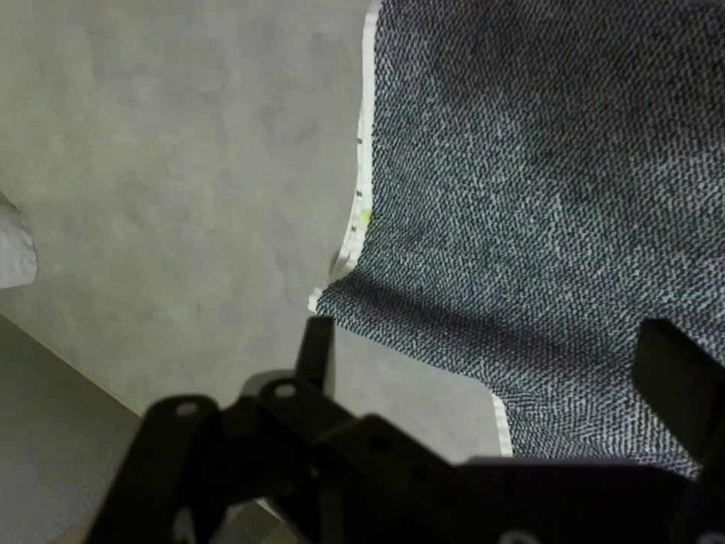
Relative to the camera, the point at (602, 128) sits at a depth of 29.6 cm.
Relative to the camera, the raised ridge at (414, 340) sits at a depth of 37.2 cm.
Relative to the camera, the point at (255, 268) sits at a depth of 47.3 cm.
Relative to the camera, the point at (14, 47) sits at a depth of 58.2 cm.
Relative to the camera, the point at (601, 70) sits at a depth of 29.2 cm.
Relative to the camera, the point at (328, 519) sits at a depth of 9.8 cm.
